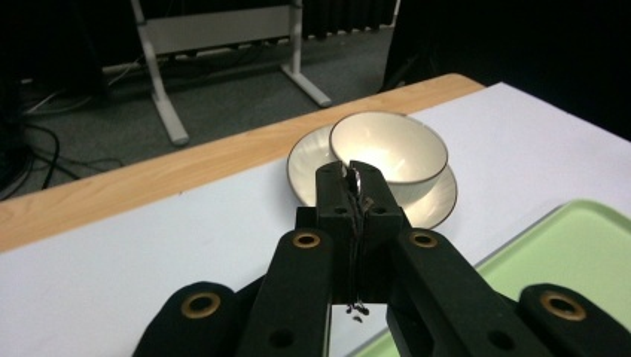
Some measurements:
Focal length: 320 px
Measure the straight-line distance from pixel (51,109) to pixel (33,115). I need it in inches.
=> ~2.9 inches
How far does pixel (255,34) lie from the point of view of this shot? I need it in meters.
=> ~1.724 meters
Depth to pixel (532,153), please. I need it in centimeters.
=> ~44.1 centimeters
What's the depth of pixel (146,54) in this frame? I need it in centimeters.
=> ~141.1 centimeters
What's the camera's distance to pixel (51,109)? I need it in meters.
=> ~1.532 meters
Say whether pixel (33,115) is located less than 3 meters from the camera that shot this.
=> yes
